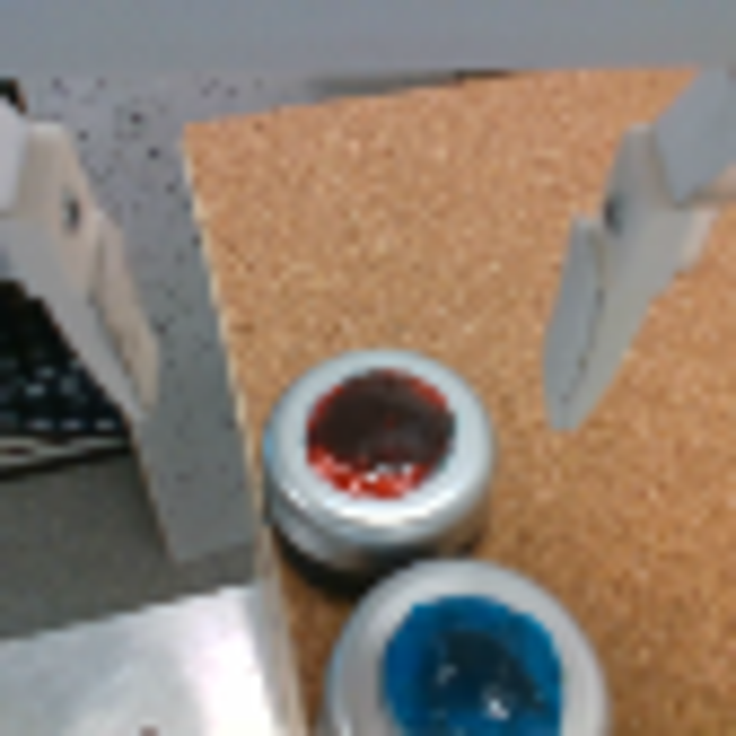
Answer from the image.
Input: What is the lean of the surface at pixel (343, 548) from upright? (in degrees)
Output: 14
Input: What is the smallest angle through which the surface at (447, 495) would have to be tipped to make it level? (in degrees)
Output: 32
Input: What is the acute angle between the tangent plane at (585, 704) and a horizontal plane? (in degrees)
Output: 18
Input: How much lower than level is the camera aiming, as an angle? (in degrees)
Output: 52
